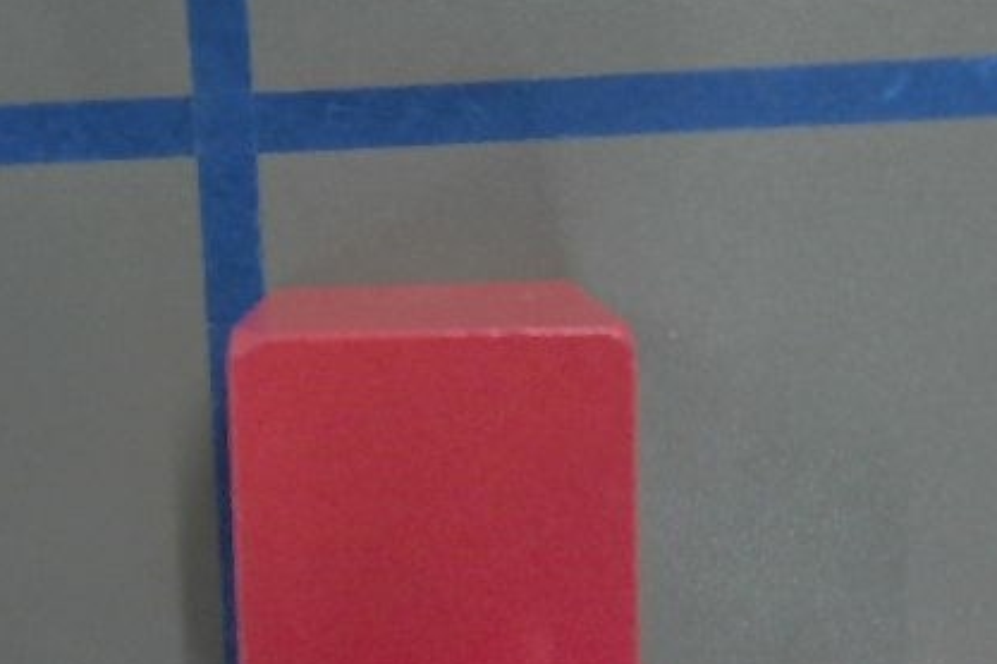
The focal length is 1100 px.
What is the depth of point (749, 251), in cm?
18.3
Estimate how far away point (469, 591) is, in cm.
13.8
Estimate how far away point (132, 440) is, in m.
0.19
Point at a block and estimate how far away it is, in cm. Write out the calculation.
Position in the image: (433, 435)
Opposite edges: (232, 504), (631, 493)
Apparent size = √((631 − 232)² + (504 − 493)²) = 399 px
Real size ≈ 5.0 cm
Depth = focal length × real size ÷ apparent size = 1100 × 5.0 ÷ 399 = 13.8 cm
